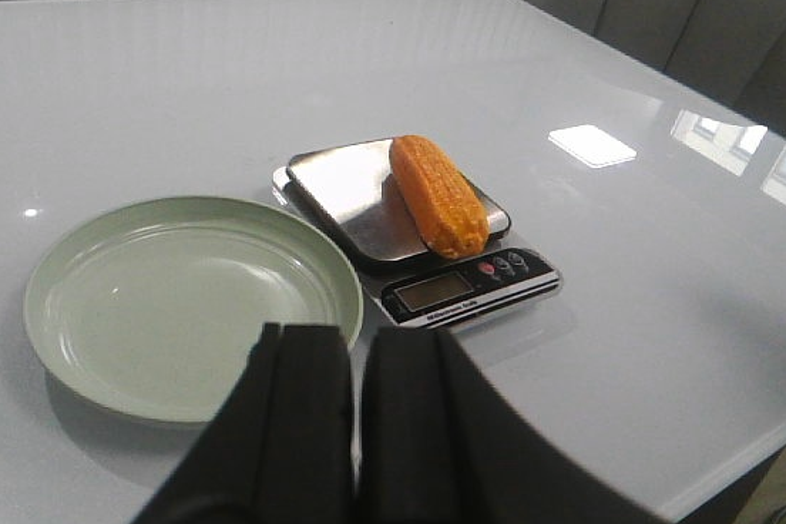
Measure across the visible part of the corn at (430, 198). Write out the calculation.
Physical size ≈ 4.5 cm
Edges: (409, 208), (466, 182)
Size in the image = √((466 − 409)² + (208 − 182)²) = 63 px
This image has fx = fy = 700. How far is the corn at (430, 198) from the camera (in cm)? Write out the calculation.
Distance from the camera = focal length × physical size ÷ size in the image = 700 × 4.5 ÷ 63 = 50.0 cm
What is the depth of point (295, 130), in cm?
66.8
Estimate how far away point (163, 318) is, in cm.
43.4
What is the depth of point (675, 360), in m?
0.490
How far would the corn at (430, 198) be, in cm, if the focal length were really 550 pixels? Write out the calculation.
Distance from the camera = focal length × physical size ÷ size in the image = 550 × 4.5 ÷ 63 = 39.3 cm
